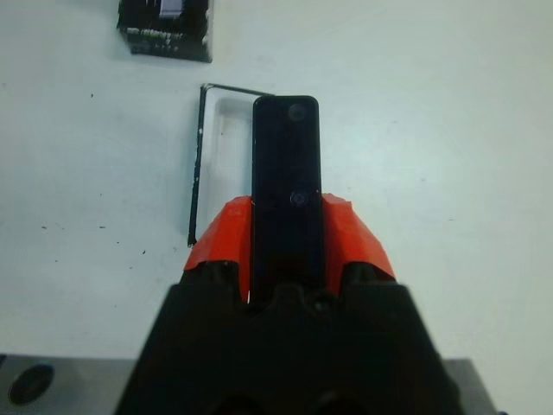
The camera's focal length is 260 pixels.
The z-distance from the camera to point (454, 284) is 224 mm.
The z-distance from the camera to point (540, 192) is 237 mm.
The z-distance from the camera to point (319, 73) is 199 mm.
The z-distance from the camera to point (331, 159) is 202 mm.
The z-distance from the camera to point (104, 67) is 171 mm.
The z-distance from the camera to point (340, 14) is 201 mm.
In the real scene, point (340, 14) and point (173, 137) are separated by 162 mm, point to point.
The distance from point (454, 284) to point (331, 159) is 154 mm.
